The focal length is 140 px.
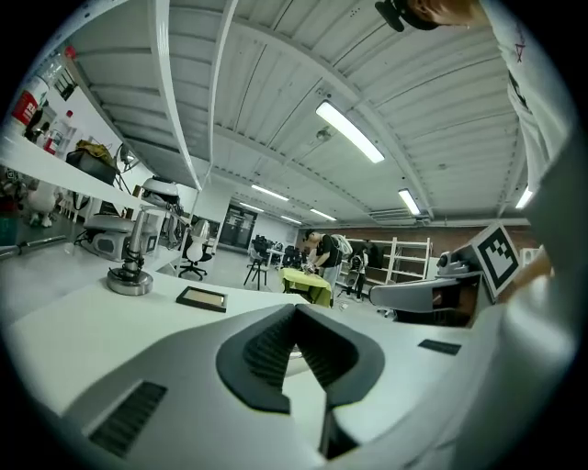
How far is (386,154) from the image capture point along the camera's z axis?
1886 millimetres

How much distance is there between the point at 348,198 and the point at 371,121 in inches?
97.80

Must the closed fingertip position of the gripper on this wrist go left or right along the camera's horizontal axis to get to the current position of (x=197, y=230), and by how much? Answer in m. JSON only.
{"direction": "left", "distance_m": 0.284}

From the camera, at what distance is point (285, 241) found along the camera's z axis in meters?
4.889

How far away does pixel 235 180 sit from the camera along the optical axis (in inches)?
156.34

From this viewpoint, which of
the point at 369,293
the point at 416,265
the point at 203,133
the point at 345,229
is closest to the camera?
the point at 369,293

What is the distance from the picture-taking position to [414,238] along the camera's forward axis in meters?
3.401

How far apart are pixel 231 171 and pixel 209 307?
432.5 cm

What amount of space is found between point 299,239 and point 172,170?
4.285m

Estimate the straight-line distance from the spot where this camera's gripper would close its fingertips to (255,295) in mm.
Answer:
526

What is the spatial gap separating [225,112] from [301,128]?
4.319 ft

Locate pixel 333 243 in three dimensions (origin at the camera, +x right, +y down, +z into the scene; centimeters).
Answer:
(64.4, 17.5, 212.6)

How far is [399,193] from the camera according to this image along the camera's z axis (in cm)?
222.5

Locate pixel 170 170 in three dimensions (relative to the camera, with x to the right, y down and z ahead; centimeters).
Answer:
(-111.0, -57.1, 95.7)

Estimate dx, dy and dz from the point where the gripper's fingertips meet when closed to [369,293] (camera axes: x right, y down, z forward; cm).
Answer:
(8.7, 2.1, 3.9)

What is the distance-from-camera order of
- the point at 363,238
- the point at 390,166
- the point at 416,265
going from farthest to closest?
the point at 363,238 > the point at 416,265 > the point at 390,166

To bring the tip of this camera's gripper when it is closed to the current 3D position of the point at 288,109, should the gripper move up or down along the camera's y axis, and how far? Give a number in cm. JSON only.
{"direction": "up", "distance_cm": 183.2}

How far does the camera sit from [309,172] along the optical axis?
117.18 inches

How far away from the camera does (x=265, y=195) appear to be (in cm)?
452.0

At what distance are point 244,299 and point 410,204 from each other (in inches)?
136.30

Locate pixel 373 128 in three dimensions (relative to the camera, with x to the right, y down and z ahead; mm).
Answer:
(1005, -1298, 1325)

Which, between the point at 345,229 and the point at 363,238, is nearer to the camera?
the point at 363,238

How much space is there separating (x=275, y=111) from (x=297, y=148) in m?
0.724

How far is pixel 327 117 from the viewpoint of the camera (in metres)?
1.272

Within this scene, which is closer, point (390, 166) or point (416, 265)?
point (390, 166)

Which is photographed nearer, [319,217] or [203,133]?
[203,133]

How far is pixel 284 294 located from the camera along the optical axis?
66.9 cm
